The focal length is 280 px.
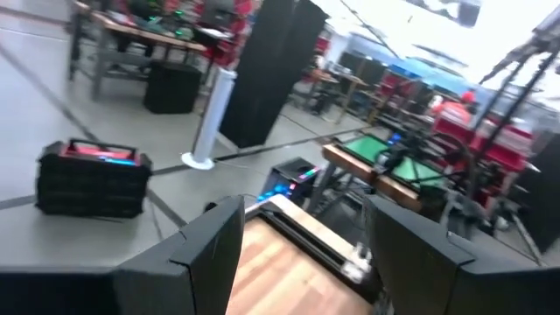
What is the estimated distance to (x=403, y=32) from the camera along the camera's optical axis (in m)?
4.959

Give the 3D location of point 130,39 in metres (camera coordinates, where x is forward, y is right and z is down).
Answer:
(3.595, -1.932, -1.538)

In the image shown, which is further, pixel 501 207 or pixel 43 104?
pixel 43 104

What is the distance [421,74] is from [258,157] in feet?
10.761

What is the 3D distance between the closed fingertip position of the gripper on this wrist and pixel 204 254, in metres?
0.053

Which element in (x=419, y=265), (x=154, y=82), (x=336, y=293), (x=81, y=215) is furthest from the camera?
(x=154, y=82)

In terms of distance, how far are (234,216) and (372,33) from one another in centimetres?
592.9

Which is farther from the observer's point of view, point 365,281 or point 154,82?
point 154,82

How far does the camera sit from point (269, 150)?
152.70 inches

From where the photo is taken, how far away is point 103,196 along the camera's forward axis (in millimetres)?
1722

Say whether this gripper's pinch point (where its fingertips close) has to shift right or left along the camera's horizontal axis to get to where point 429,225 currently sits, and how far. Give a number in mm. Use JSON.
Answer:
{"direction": "right", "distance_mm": 31}

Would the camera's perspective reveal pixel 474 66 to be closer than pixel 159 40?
No

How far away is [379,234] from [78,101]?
152.34 inches

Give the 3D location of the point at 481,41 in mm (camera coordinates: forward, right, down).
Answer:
(4225, 3013, -1786)

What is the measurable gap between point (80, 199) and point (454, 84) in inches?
200.43

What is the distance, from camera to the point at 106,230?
1.731 metres

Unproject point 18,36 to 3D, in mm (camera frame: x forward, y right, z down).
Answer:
(4208, -3936, -1852)

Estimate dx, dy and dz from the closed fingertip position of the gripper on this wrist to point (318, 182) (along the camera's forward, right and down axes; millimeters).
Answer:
(2150, 285, 159)

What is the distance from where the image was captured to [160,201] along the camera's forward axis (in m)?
2.150

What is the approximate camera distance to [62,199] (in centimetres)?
165.0

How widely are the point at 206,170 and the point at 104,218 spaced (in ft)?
3.739

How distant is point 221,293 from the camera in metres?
0.079

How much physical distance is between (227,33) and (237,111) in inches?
78.39

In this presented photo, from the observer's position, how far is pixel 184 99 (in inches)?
147.16

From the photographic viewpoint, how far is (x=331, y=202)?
263.6cm

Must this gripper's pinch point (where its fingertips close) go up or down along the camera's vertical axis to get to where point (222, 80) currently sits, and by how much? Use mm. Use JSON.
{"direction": "up", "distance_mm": 719}

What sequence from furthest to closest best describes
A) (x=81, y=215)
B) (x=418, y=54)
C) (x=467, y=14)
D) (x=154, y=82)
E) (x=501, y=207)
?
(x=418, y=54), (x=467, y=14), (x=154, y=82), (x=81, y=215), (x=501, y=207)
